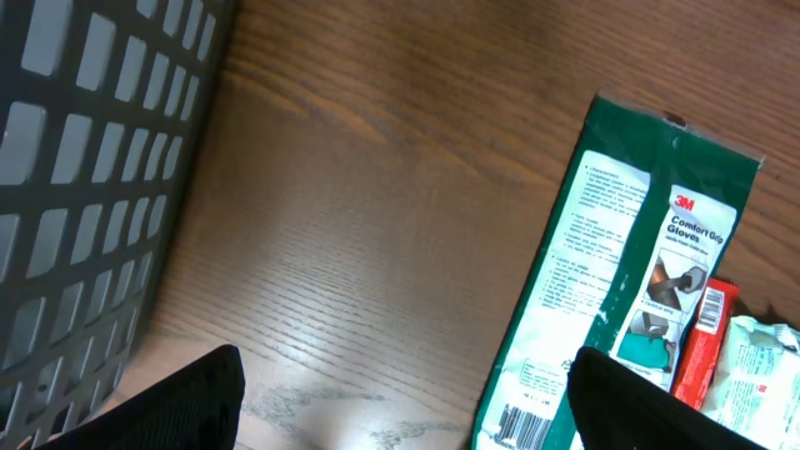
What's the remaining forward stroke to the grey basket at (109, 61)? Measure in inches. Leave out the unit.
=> 3.6
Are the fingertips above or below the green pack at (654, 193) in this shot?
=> Below
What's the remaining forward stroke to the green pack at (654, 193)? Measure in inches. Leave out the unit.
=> 7.9
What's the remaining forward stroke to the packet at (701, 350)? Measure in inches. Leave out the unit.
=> 6.3
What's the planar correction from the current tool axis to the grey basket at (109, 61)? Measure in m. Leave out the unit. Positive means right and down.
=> -0.111, -0.061
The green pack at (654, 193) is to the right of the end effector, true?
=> Yes
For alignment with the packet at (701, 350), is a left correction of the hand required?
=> No
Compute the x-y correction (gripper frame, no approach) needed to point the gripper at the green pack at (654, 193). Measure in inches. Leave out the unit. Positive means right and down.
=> 7.1, 1.4
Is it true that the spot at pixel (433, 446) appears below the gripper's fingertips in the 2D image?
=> Yes
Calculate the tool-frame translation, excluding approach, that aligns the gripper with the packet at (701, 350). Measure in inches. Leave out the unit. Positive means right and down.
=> 8.9, 5.7
